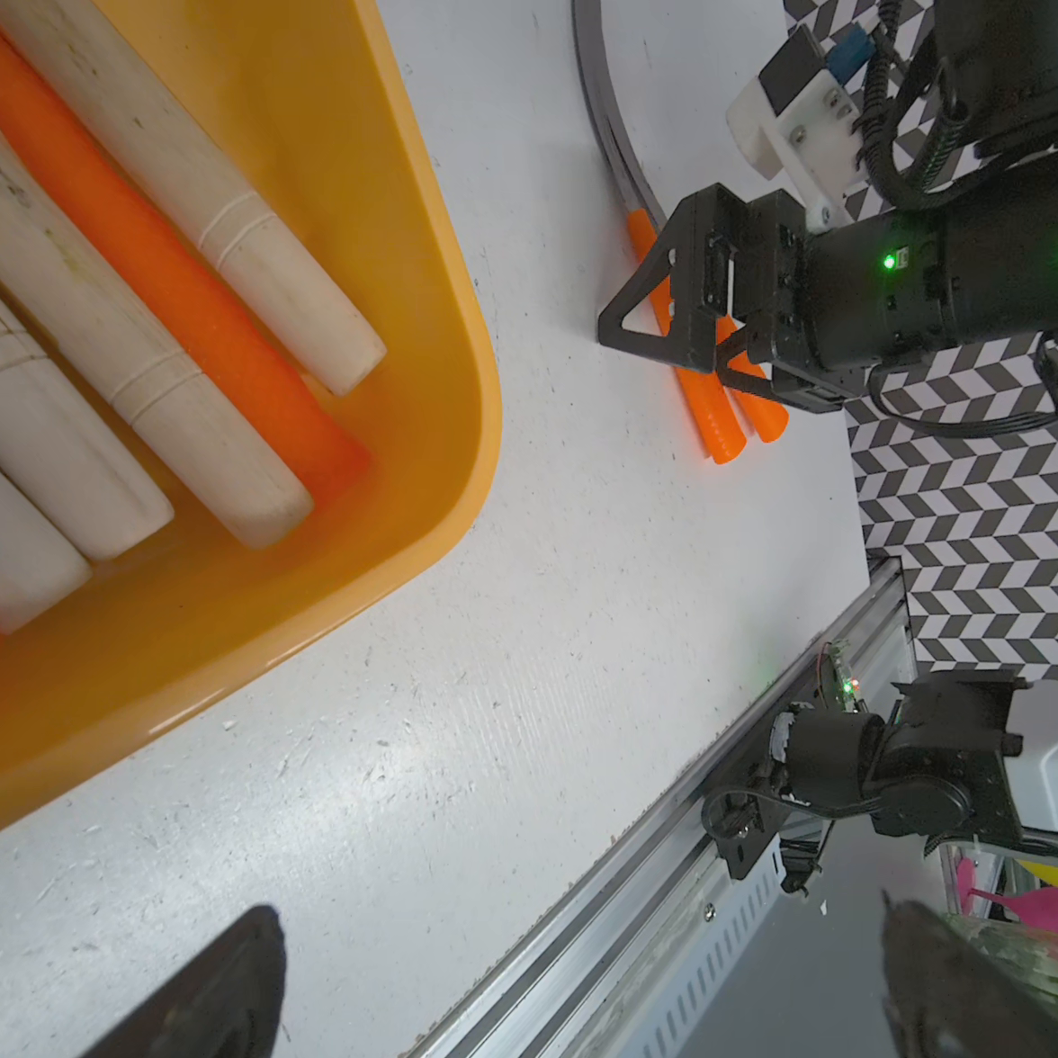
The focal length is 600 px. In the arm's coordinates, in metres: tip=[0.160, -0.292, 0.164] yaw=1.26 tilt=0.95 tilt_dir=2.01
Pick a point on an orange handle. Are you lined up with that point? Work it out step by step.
Orange handle: at (121, 222)
Going straight down, the gripper lands at: (221, 774)
Offset right in the picture ≈ -0.043 m
Offset up in the picture ≈ 0.140 m
Picture right, in the arm's axes = (cos(yaw), sin(yaw)) = (cos(1.26), sin(1.26)) = (0.306, 0.952)
Picture up, in the arm's axes = (-sin(yaw), cos(yaw)) = (-0.952, 0.306)
Move = offset right × picture right + offset up × picture up = -0.043 × (0.306, 0.952) + 0.140 × (-0.952, 0.306) = (-0.146, 0.002) m
New position = tip + move = (0.160, -0.292) + (-0.146, 0.002) = (0.014, -0.290) m
Length of the move = √((-0.146)² + 0.002²) = 0.146 m
Lined up (within 0.02 m)? 0.146 ≥ 0.02, so no
